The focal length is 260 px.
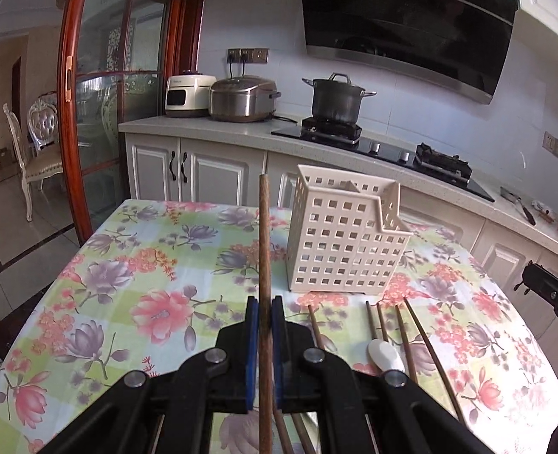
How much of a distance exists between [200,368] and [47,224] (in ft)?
8.21

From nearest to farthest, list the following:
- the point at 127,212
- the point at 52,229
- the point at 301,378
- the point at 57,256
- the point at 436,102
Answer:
the point at 301,378 < the point at 127,212 < the point at 436,102 < the point at 57,256 < the point at 52,229

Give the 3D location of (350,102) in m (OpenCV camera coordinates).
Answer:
(0.271, -0.466, 0.881)

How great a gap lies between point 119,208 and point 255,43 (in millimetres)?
1237

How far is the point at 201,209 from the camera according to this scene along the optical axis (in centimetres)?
51.7

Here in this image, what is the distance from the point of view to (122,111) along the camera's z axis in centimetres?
116.7

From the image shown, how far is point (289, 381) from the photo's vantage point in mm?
63

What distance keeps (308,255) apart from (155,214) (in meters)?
0.33

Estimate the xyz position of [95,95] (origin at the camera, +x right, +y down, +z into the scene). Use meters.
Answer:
(-0.910, -0.685, 0.962)

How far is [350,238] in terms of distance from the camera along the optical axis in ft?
0.99

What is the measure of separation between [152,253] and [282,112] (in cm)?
118.4

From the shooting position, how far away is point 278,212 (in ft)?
1.80

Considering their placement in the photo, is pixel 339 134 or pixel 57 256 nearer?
pixel 339 134

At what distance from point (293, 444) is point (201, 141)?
95.5 cm

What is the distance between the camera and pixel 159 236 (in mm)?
413

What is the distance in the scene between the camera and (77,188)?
99.3cm

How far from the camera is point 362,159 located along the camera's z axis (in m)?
0.71

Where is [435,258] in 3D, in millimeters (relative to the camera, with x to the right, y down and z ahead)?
(327, 60, 474)

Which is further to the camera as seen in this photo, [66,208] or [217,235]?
[66,208]

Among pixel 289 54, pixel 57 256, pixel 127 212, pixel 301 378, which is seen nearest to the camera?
pixel 301 378

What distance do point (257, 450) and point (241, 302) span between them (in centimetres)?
18.4

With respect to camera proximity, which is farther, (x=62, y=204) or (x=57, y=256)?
(x=62, y=204)

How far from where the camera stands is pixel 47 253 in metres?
1.30
